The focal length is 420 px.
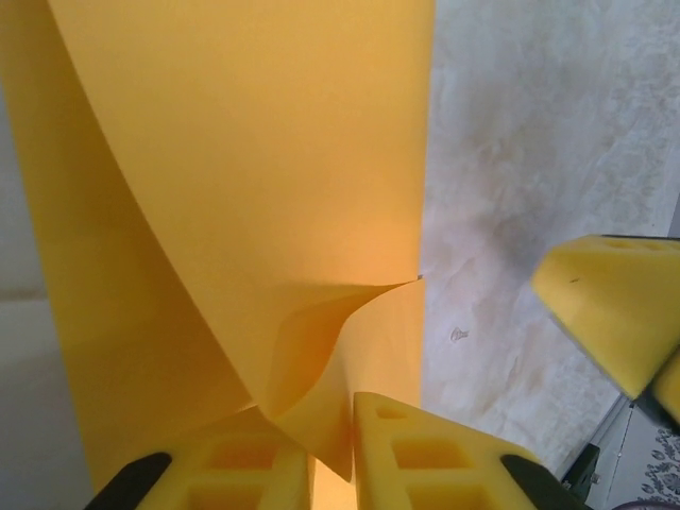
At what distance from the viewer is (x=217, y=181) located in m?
0.079

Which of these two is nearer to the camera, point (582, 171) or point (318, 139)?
point (318, 139)

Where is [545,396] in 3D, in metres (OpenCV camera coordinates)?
(0.140, 0.091, 0.273)

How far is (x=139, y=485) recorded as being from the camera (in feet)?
0.184

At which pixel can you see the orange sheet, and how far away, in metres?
[244,160], 0.082 metres

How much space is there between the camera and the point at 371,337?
121 mm

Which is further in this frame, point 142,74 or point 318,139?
point 318,139

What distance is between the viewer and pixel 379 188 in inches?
4.40

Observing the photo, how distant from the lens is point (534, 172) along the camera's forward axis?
0.580 ft

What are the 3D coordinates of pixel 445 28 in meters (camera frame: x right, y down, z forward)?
(0.031, -0.063, 0.114)

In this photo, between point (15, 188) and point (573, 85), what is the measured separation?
0.206 m

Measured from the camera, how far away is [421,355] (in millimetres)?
147

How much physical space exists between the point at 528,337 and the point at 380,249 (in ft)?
0.471

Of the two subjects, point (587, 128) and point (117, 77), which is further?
point (587, 128)

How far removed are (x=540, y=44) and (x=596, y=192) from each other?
12.6 centimetres

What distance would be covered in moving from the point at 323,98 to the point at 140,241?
50 mm

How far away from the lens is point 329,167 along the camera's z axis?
9.8cm

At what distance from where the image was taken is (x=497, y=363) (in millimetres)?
198
